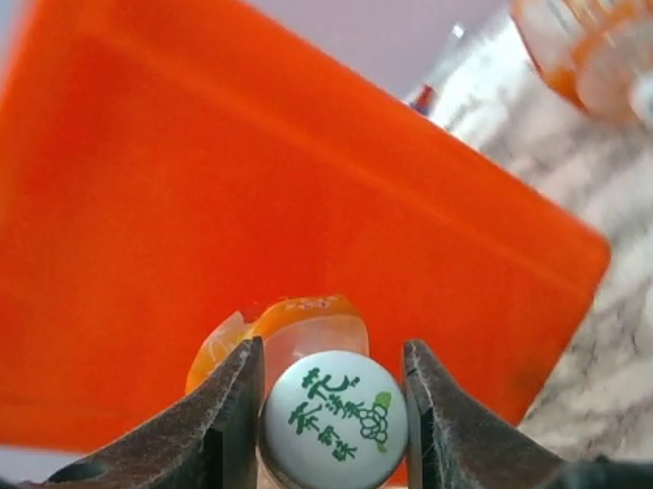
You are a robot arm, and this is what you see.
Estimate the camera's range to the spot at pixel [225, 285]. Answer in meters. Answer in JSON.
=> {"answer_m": 0.31}
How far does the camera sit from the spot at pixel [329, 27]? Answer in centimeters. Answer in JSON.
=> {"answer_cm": 70}
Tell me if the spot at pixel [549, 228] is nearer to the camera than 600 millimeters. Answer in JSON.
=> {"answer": true}
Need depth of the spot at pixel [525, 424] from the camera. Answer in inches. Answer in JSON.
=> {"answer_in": 17}
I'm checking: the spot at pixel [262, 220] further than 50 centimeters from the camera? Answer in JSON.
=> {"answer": false}
